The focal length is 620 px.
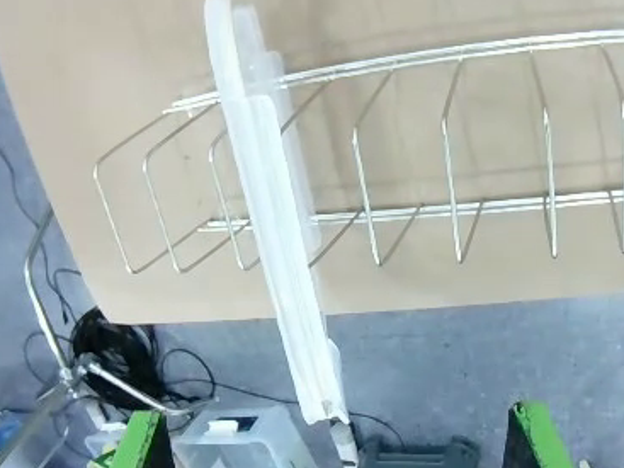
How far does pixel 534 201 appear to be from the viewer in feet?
1.113

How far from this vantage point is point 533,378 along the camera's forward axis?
1.426 m

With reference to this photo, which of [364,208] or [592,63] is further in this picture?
[364,208]

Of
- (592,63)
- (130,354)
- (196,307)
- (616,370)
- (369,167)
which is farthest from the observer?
(130,354)

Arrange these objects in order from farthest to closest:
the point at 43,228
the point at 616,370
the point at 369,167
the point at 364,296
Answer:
the point at 43,228 > the point at 616,370 > the point at 364,296 > the point at 369,167

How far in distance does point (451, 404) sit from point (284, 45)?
1389 mm

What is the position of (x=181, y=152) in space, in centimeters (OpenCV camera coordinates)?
(-8.8, -5.5, 40.7)

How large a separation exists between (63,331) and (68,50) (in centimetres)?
179.2

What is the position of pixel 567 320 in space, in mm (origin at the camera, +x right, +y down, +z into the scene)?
(581, 196, 1318)

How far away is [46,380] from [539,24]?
227.0 centimetres

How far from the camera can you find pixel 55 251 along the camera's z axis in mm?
1800

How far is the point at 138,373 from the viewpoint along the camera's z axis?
1.886m

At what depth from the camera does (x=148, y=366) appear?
73.09 inches

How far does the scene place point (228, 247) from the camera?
1.407ft

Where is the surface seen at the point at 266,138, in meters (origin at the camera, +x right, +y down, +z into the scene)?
(-0.015, -0.030, 0.194)

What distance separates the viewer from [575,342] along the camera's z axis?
133.5cm

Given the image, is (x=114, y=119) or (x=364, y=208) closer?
(x=364, y=208)

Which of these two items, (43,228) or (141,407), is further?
(141,407)

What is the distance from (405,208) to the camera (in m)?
0.370

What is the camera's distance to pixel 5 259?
1909 millimetres

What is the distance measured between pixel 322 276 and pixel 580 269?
16.9cm

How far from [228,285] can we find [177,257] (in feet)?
0.145

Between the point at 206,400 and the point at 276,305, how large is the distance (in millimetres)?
1731
